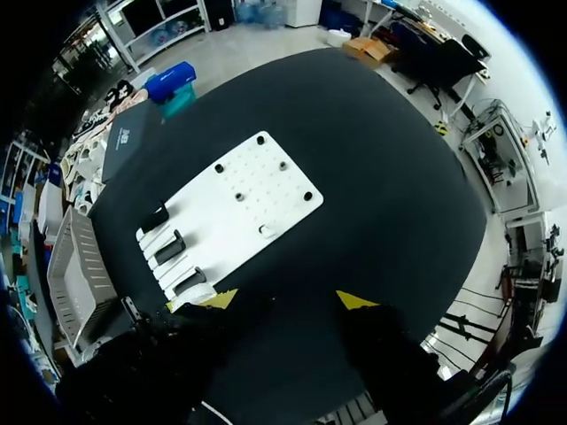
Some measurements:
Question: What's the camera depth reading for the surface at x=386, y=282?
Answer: roughly 26.8 cm

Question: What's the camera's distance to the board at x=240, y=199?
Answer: roughly 26.4 cm

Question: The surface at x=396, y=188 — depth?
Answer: roughly 29.1 cm

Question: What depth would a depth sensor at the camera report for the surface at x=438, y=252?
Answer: roughly 27.7 cm

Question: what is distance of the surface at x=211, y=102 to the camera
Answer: roughly 30.9 cm

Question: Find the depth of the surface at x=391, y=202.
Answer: roughly 28.7 cm

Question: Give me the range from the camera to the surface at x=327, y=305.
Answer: roughly 26.1 cm

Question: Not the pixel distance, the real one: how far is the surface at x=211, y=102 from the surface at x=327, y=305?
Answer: roughly 44.0 cm

